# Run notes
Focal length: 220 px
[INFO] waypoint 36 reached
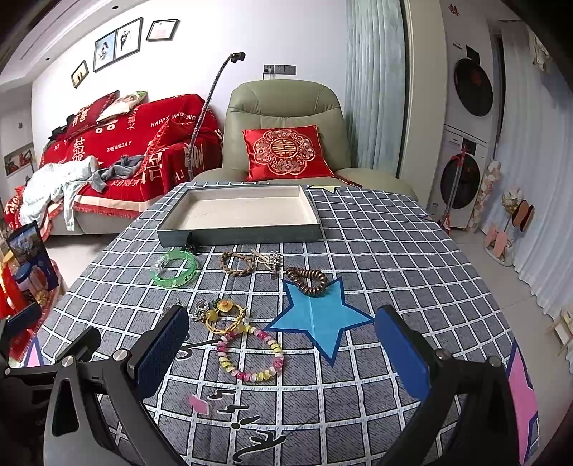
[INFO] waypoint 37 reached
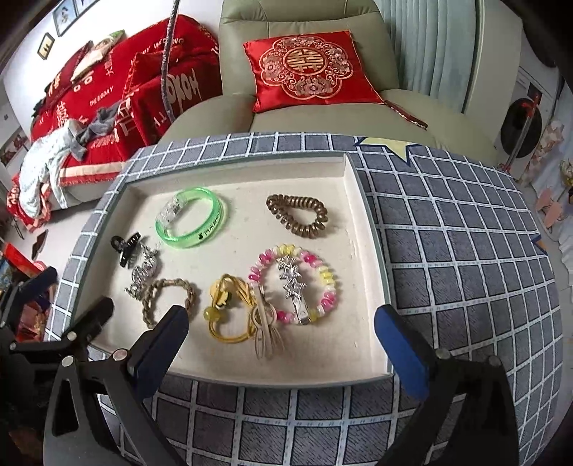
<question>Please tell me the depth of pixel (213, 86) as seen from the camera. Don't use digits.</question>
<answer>ninety-three centimetres</answer>
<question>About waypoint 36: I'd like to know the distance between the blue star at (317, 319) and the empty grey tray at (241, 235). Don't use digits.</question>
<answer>nineteen centimetres</answer>
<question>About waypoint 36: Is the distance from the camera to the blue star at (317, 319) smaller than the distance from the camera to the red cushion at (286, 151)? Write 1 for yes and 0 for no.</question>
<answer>1</answer>
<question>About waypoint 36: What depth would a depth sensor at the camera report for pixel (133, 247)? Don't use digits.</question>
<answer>thirty-seven centimetres</answer>
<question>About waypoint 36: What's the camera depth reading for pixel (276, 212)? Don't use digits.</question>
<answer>forty-eight centimetres</answer>
